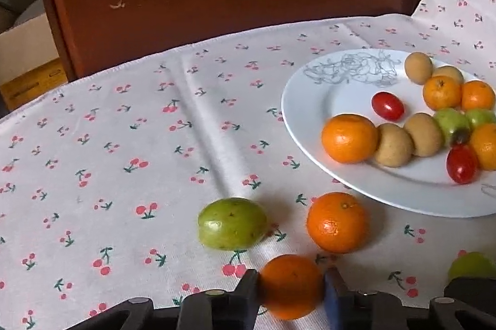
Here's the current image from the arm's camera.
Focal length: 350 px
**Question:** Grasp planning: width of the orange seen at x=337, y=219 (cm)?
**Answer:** 3.1 cm

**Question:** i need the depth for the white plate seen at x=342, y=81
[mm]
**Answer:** 283 mm

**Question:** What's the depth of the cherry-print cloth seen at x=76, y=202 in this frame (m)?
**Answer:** 0.201 m

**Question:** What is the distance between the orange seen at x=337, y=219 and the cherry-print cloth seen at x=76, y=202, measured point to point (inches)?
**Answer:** 6.6 in

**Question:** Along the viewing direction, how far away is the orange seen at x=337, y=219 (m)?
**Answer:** 0.170 m

